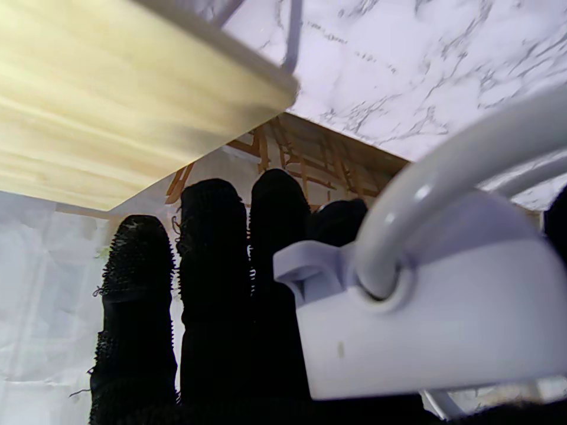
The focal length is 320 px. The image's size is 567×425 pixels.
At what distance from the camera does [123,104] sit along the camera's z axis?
0.333ft

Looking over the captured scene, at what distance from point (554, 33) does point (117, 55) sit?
0.356 meters

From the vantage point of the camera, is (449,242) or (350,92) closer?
(449,242)

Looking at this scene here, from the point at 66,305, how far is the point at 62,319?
0.017 m

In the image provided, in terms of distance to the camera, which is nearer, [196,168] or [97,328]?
[97,328]

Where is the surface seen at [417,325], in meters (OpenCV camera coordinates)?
(0.025, 0.021, 0.059)

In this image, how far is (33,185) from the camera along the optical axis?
216 mm

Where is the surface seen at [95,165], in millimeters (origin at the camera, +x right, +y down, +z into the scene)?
(-95, -24, 168)

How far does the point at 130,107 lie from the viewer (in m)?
0.103

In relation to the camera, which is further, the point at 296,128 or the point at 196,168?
the point at 296,128

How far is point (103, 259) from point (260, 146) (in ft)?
1.157

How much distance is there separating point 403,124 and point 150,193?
39.5 cm

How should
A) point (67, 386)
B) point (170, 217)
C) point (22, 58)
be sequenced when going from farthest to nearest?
1. point (170, 217)
2. point (67, 386)
3. point (22, 58)

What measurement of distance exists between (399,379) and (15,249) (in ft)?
1.668

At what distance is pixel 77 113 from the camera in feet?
0.351

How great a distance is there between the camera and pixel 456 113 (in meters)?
0.401

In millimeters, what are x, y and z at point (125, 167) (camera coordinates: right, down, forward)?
(-79, -22, 166)

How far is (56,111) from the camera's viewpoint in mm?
106

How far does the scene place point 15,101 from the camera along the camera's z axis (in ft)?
0.331

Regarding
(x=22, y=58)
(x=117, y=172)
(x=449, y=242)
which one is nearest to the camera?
(x=449, y=242)

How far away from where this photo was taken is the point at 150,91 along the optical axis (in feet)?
0.312

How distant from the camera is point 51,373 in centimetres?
39.7
